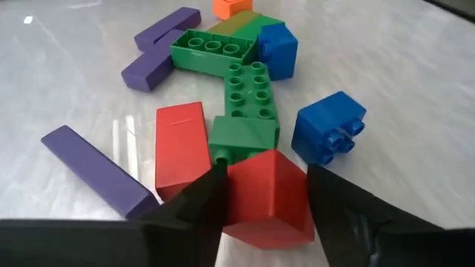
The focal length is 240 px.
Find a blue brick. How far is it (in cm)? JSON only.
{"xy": [277, 41], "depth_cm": 19.8}
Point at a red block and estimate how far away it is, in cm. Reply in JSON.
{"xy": [269, 215], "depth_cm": 8.2}
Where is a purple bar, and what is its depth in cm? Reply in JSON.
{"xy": [132, 200], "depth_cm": 12.5}
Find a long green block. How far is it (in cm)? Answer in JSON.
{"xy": [205, 51], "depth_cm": 20.8}
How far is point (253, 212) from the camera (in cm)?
8.7
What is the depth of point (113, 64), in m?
0.24
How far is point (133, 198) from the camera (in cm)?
12.6
